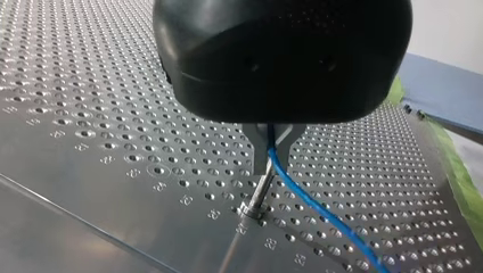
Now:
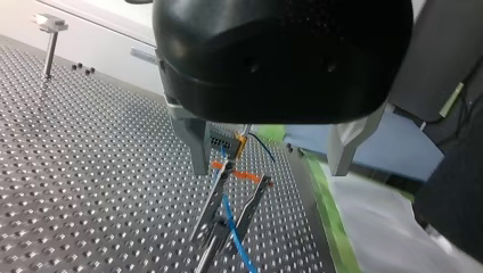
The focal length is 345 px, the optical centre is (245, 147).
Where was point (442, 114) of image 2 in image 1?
out of view
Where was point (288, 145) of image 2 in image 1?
[406, 106]
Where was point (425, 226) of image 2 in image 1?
out of view
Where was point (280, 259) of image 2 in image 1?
[390, 184]
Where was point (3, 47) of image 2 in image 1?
out of view
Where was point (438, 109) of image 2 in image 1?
out of view
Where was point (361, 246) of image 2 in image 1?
out of view
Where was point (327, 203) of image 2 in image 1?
[452, 158]
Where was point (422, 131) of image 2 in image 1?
out of view
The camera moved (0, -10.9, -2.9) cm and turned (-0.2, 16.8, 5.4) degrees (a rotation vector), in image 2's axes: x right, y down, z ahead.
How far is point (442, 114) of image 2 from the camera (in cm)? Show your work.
Match in image 1: out of view, so can't triangulate
Depth ≈ 121.5 cm
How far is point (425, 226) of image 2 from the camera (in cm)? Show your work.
Match in image 1: out of view, so can't triangulate
Depth ≈ 80.5 cm
